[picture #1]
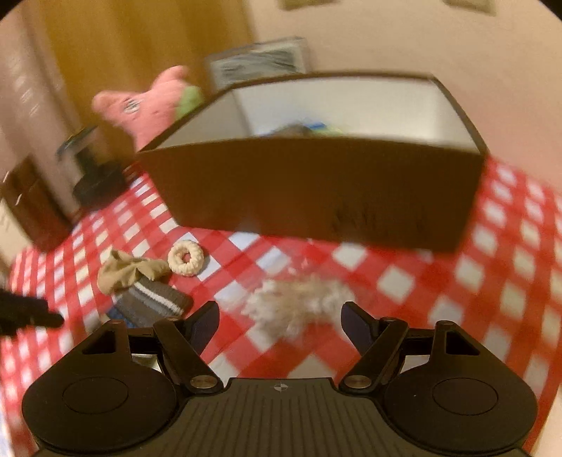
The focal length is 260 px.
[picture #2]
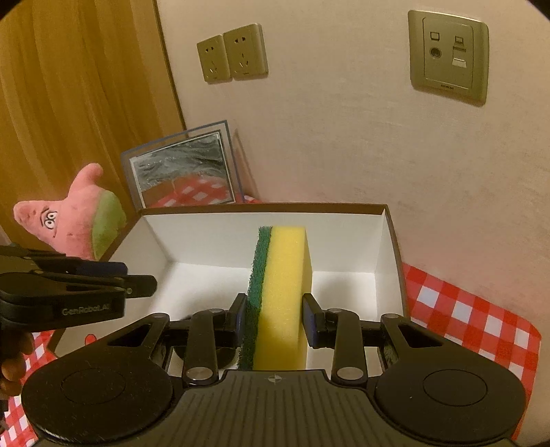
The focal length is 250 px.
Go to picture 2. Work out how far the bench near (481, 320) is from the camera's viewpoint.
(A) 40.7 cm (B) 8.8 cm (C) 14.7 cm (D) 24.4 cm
D
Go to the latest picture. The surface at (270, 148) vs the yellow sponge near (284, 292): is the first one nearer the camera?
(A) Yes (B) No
B
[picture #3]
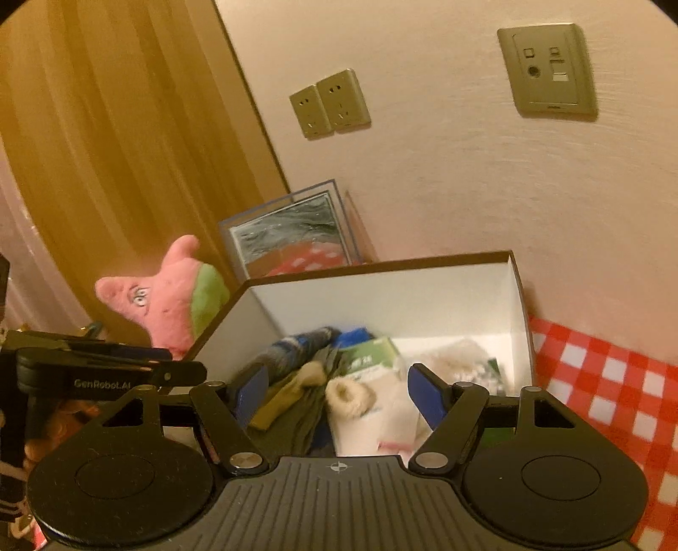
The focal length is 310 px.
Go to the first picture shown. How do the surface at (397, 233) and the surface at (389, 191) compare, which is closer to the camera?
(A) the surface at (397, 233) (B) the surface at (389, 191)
B
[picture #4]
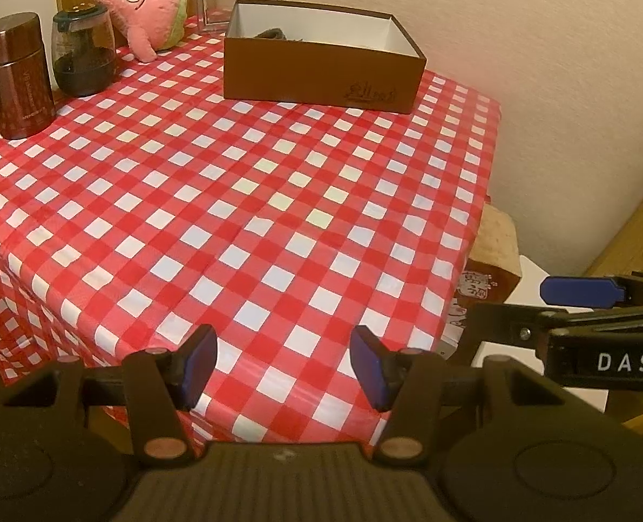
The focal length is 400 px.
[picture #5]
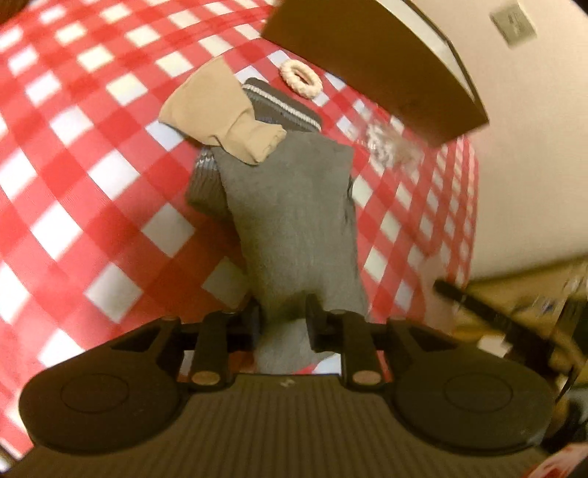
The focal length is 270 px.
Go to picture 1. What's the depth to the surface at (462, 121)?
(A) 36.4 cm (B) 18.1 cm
B
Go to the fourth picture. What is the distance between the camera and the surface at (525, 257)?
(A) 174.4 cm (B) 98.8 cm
B
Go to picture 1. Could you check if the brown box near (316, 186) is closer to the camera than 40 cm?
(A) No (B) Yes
B
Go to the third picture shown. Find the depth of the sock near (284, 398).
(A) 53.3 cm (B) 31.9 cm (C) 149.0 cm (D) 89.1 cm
B
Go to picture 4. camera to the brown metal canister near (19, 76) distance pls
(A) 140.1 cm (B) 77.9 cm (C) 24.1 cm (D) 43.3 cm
D
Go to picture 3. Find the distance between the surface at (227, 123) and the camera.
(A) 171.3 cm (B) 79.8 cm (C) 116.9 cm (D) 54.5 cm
D
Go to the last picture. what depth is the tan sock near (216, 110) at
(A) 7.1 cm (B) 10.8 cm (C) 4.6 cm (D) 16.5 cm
D
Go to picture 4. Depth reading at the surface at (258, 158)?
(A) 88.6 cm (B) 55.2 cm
B
